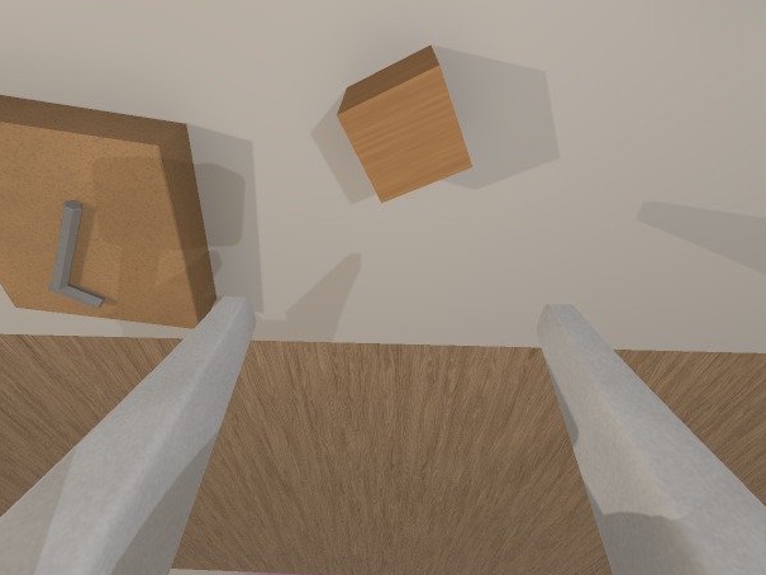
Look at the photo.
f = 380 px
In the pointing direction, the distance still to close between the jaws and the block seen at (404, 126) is 105 millimeters.
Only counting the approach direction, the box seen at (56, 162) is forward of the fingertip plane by 115 millimeters.
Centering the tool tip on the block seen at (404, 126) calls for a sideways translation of 3 millimeters right.
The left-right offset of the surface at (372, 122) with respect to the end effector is 12 millimeters left.
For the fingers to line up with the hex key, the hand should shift 208 millimeters left.
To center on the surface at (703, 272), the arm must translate right.
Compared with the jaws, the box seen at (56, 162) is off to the left.
